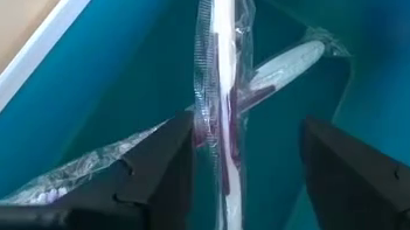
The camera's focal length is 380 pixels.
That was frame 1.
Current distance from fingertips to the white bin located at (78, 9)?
about 6.7 cm
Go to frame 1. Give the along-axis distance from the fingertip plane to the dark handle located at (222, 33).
about 3.9 cm
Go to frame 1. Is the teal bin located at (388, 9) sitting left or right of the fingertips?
right
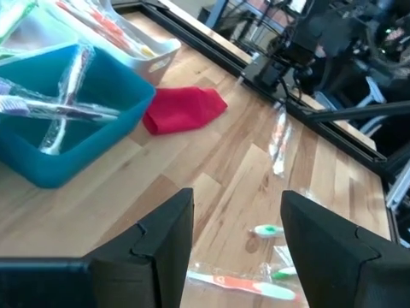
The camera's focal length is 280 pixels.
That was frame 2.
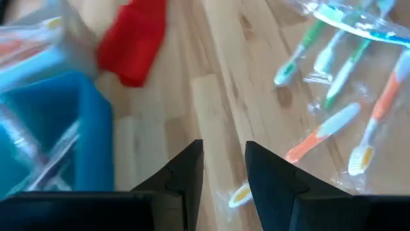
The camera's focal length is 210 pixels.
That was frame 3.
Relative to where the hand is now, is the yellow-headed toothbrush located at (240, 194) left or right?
right
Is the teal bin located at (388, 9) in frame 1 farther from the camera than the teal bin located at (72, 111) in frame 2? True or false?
false
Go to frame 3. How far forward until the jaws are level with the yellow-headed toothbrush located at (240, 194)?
about 8.1 cm
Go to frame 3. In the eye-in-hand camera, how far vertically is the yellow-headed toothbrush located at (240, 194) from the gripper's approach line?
down: 9.5 cm
